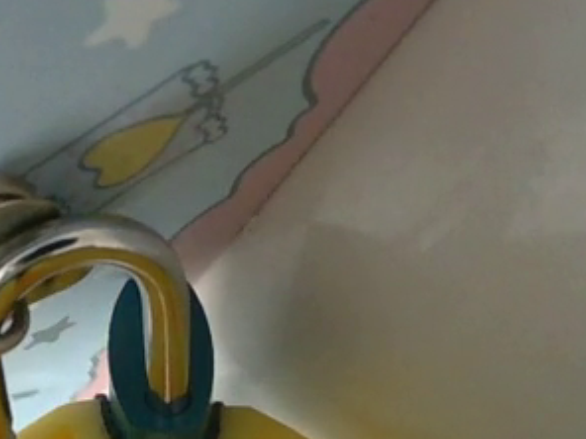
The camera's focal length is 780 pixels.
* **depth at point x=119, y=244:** 2.8 inches
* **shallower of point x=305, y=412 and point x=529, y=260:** point x=529, y=260
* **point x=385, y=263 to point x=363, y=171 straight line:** 0.4 inches
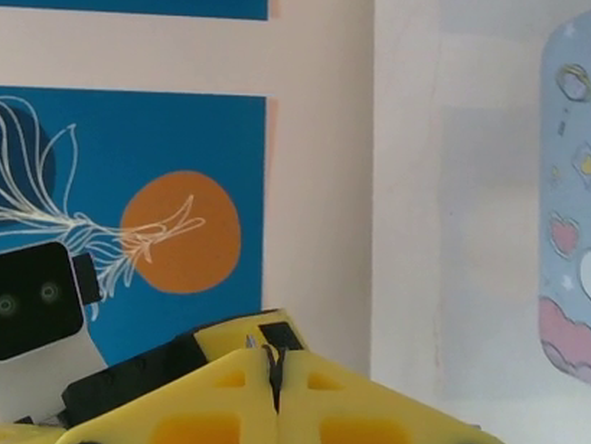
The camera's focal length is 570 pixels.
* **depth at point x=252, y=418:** 2.8 inches
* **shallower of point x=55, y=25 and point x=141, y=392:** point x=141, y=392
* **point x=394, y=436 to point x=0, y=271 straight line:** 7.6 inches
